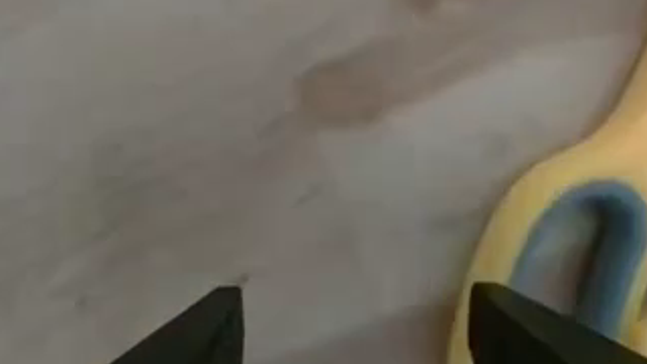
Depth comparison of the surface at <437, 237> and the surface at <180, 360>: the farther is the surface at <437, 237>.
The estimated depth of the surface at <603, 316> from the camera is 12.2 cm.
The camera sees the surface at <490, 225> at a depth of 12.3 cm.
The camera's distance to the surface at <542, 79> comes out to 12.1 cm.
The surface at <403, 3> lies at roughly 11.6 cm from the camera.
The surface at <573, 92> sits 12.2 cm from the camera.
